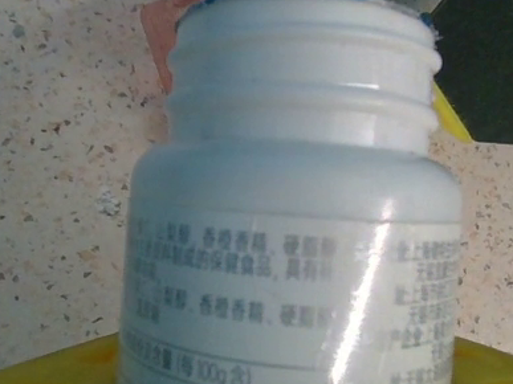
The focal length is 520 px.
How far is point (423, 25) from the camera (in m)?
0.064
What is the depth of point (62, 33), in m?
0.189
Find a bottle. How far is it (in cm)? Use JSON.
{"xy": [294, 244], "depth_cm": 5.4}
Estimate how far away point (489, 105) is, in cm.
13.9
